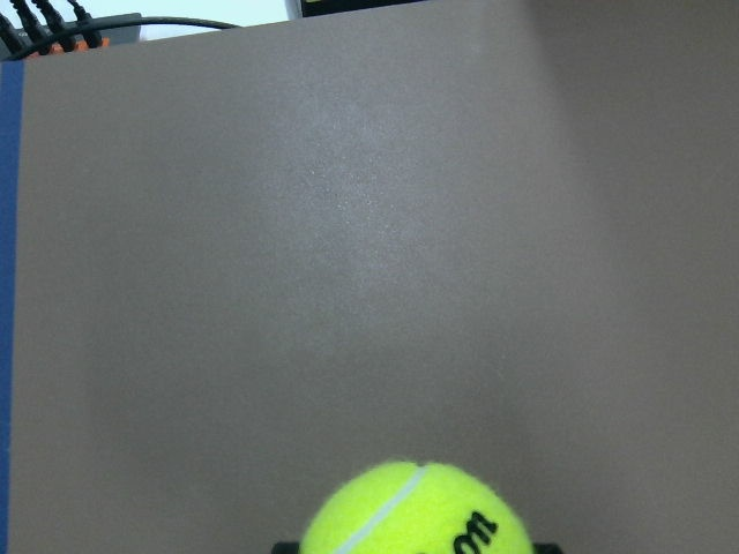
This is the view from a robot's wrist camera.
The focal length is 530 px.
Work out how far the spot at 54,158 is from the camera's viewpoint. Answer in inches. The camera is 8.8 in from the spot at 54,158.
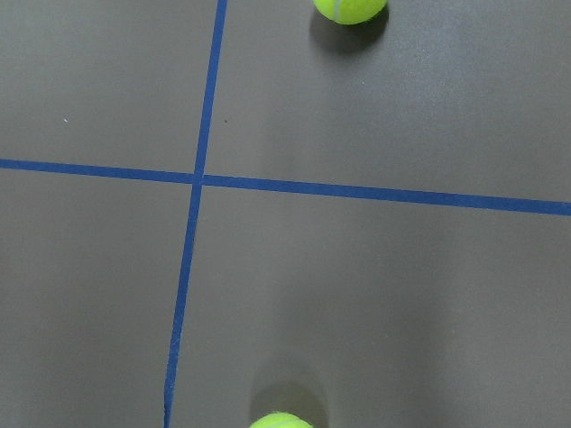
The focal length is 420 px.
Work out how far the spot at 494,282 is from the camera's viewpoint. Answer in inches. The camera is 13.0 in from the spot at 494,282.
